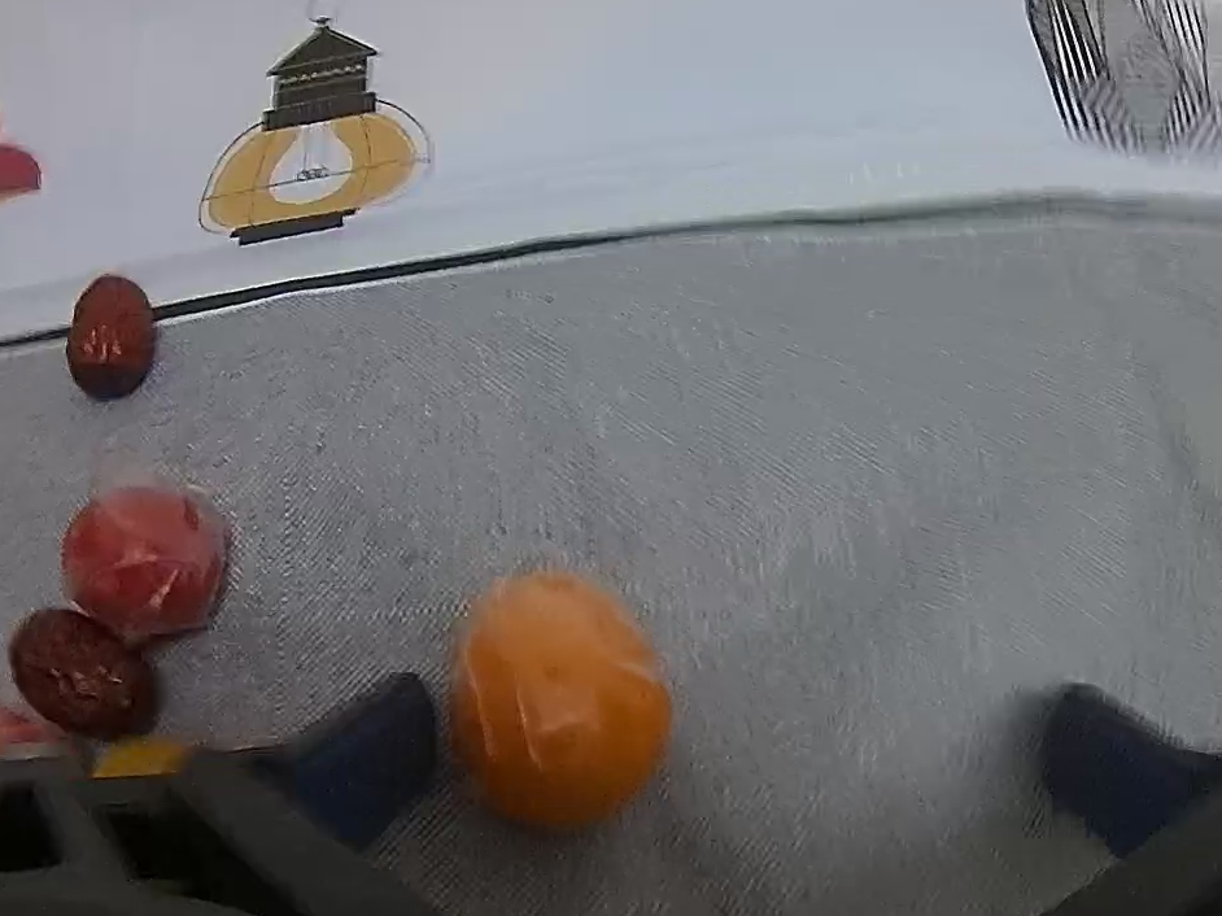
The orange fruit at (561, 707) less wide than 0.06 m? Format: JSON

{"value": true}

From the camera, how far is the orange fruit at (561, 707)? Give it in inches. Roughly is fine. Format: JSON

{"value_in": 5}

